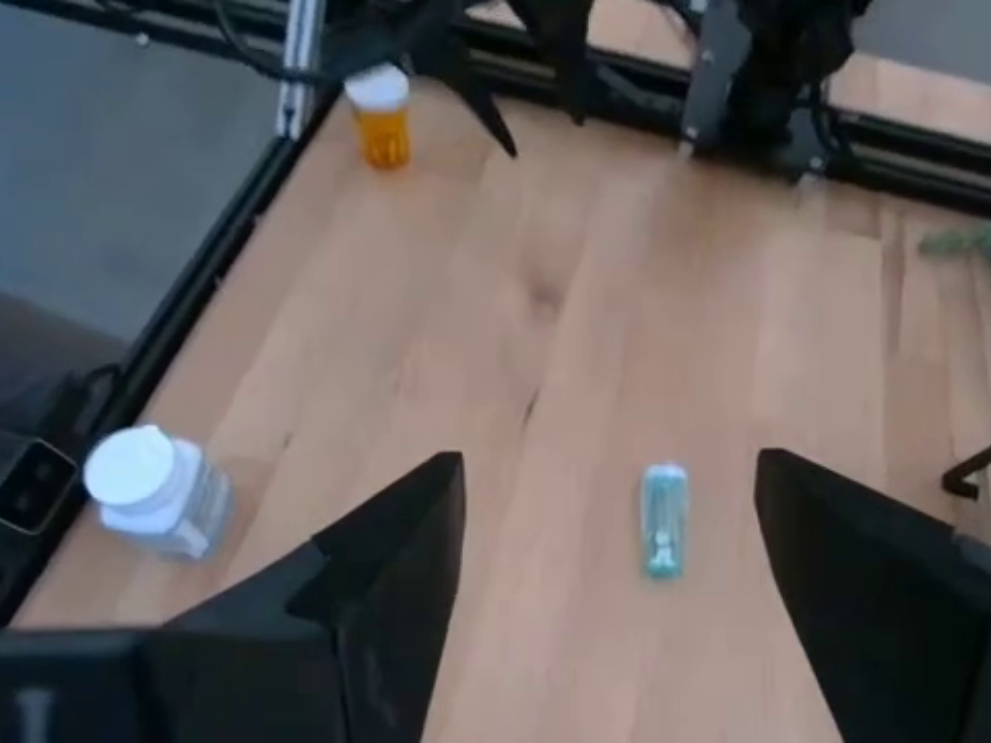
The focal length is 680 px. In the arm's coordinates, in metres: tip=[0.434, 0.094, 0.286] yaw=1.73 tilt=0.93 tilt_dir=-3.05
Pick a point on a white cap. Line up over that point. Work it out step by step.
White cap: pixel (133, 457)
Going straight down, the gripper lands at: (533, 703)
Offset right in the image ≈ -0.197 m
Offset up in the image ≈ 0.094 m
Image right, in the arm's axes = (cos(yaw), sin(yaw)) = (cos(1.73), sin(1.73)) = (-0.159, 0.987)
Image up, in the arm's axes = (-sin(yaw), cos(yaw)) = (-0.987, -0.159)
Move = offset right · image right + offset up · image up = -0.197 · (-0.159, 0.987) + 0.094 · (-0.987, -0.159) = (-0.061, -0.209) m
Target = tip + move = (0.434, 0.094) + (-0.061, -0.209) = (0.373, -0.115) m
Length of the move = √((-0.061)² + (-0.209)²) = 0.218 m
Already lined up (within 0.02 m)? 0.218 ≥ 0.02, so no
